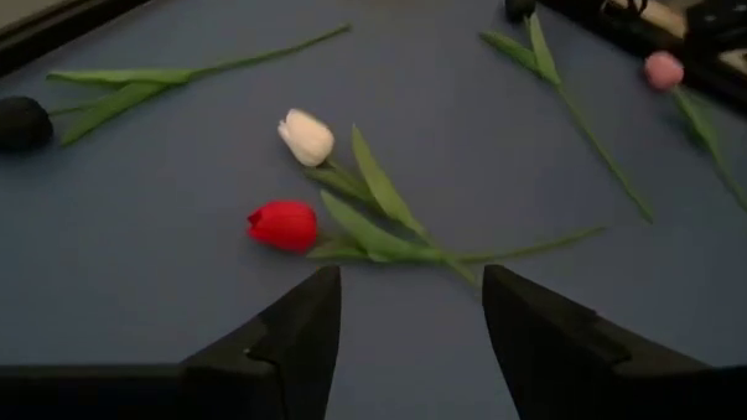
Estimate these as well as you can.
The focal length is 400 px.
Q: what move, relative to the hand itself, reaches the white tulip at <307, 136>
No need to be exact.
A: left by 3 inches, up by 0 inches and forward by 9 inches
Q: After going 10 inches forward, am I still short of the red tulip at <285, 224>?
A: no
Q: left/right distance from the fingertips to the red tulip at <285, 224>
No need to be exact.
A: left by 3 inches
